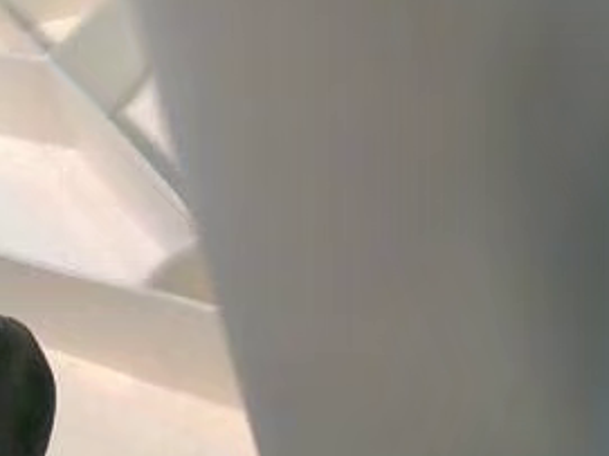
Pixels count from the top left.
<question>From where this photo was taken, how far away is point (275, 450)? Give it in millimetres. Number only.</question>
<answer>70</answer>
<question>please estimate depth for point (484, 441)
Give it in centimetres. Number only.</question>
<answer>6.0</answer>
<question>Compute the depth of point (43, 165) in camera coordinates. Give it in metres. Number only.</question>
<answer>0.223</answer>
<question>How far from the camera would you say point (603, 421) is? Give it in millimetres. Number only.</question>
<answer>62</answer>
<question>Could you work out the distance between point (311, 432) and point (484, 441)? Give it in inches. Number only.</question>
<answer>0.5</answer>
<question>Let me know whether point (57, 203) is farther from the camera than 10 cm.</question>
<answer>Yes.</answer>
